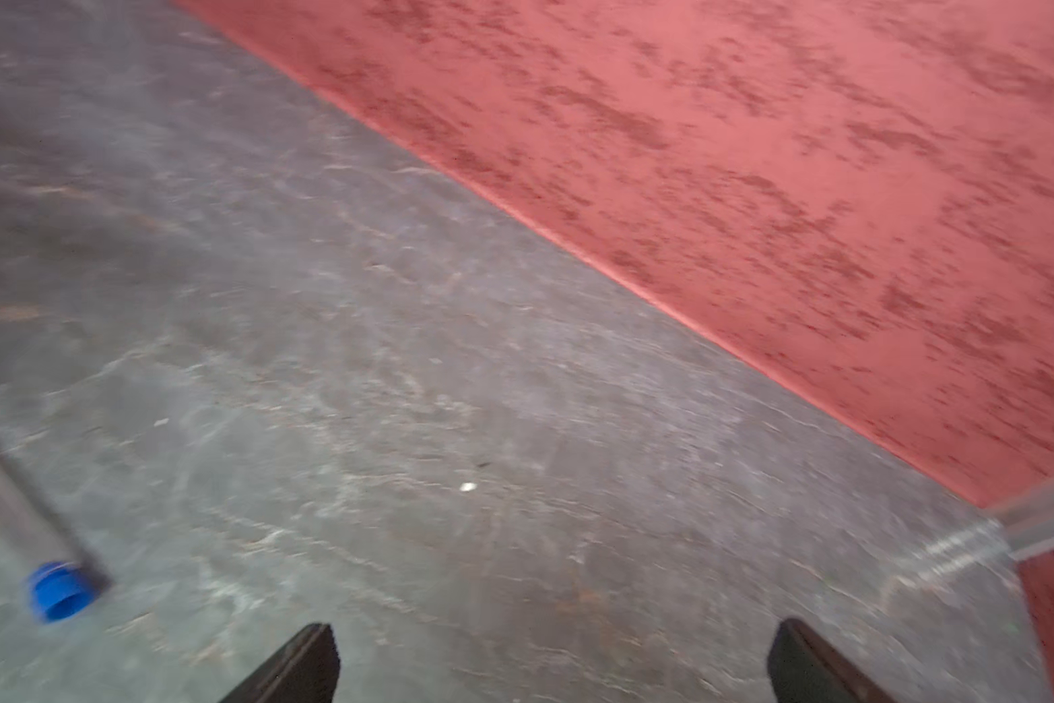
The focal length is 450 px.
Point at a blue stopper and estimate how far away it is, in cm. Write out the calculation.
Pixel: (59, 584)
Edge pixels: (41, 566), (73, 614)
Span in the image = √((73 − 41)² + (614 − 566)²) = 58 px
Physical span ≈ 2.3 cm
Distance = focal length × physical span / span in the image = 450 × 2.3 / 58 = 17.8 cm
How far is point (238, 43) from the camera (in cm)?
54.0
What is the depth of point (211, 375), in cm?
27.6
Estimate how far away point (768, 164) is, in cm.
38.5
